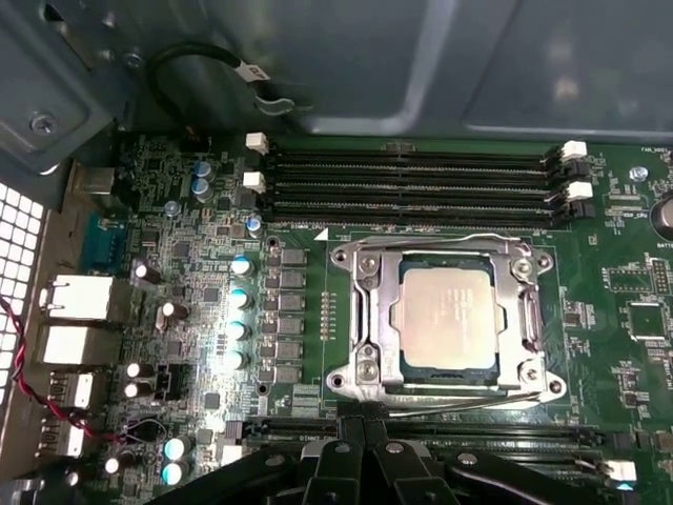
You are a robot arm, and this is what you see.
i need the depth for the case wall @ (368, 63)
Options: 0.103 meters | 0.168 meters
0.168 meters
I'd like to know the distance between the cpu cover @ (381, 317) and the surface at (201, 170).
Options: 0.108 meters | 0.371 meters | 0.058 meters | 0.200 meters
0.108 meters
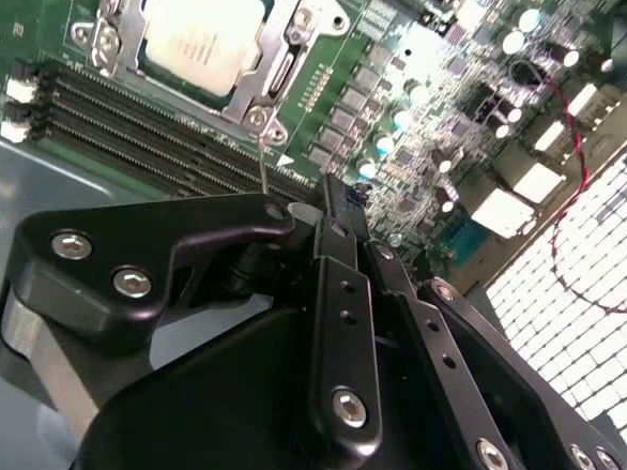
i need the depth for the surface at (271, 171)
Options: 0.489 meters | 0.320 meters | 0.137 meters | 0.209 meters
0.209 meters
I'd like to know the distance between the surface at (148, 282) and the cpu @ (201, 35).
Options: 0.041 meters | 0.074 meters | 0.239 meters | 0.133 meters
0.133 meters
